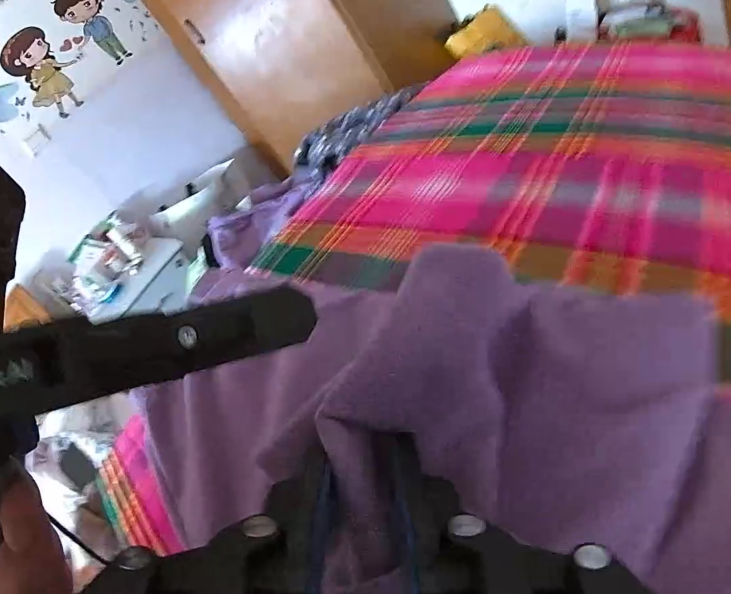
the spot at [553, 178] distance from viewpoint:
27.2 cm
the spot at [162, 541] vs the spot at [365, 542] closest:
The spot at [365, 542]
the spot at [162, 293] z-depth:
104.4 cm
camera depth of the spot at [191, 89]:
143.5 cm
the spot at [450, 511] range from camera:
8.1 cm
